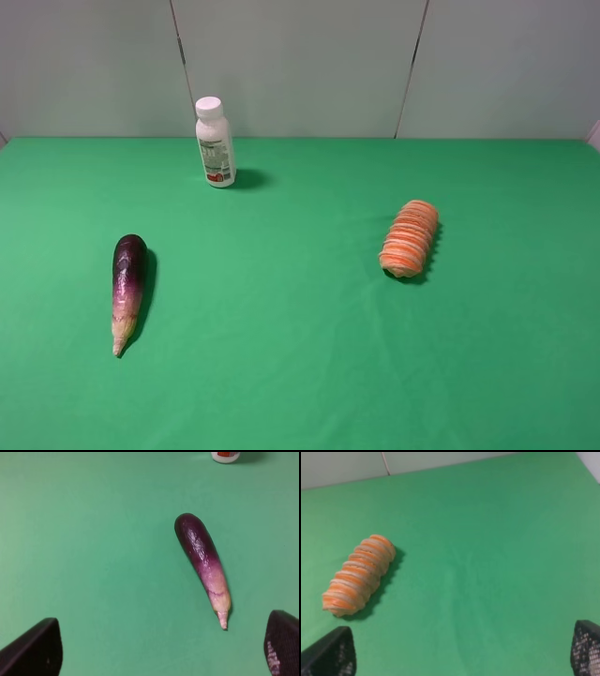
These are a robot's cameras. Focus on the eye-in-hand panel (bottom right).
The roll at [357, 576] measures 62 millimetres across.
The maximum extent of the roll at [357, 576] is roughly 139 millimetres.
